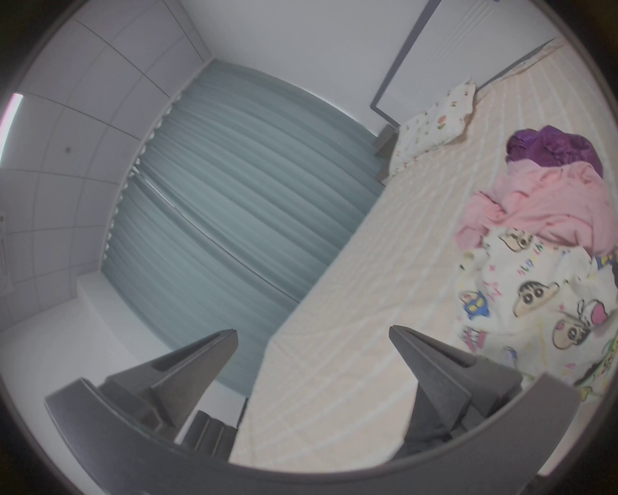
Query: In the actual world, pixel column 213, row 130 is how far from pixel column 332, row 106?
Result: 3.9 feet
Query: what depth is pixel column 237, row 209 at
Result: 4.6 feet
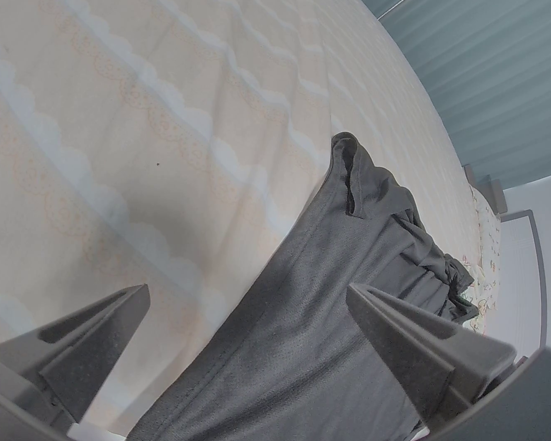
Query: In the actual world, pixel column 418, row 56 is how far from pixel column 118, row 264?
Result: 5.6 feet
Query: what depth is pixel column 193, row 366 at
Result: 0.3 feet
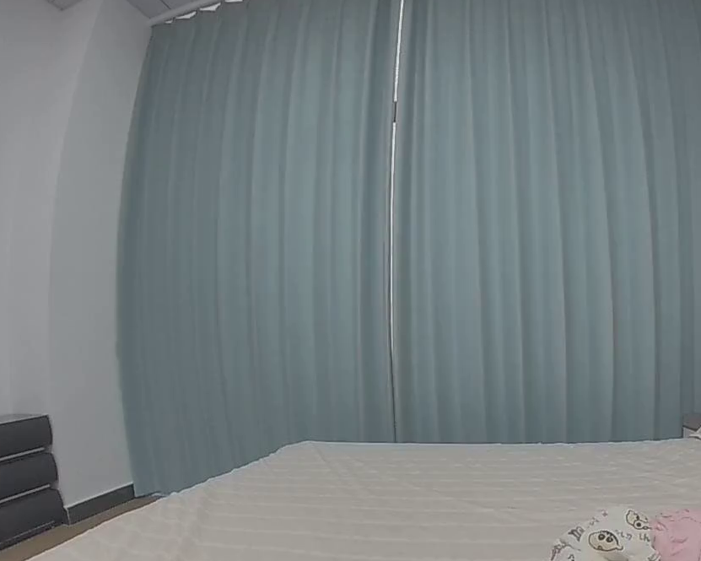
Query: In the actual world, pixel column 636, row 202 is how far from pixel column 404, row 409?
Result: 4.6 feet
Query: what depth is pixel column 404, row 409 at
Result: 6.3 feet
